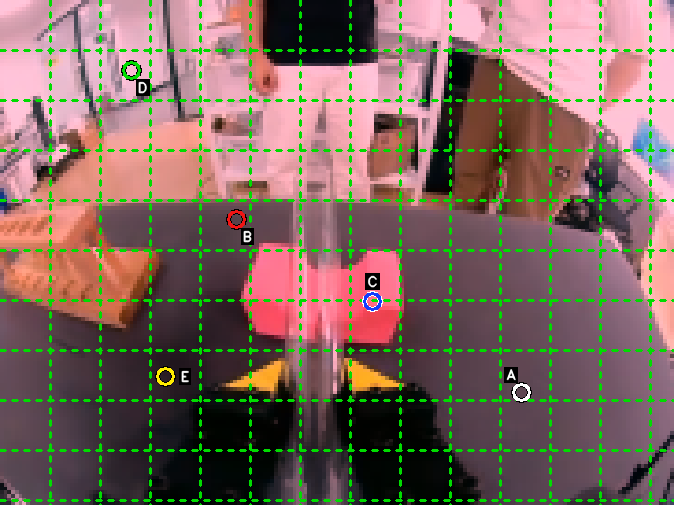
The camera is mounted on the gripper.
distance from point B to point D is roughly 4.48 meters
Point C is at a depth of 0.14 meters.
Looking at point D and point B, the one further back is point D.
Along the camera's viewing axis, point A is 0.14 meters out.
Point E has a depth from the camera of 0.13 meters.
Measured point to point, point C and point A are 0.12 meters apart.
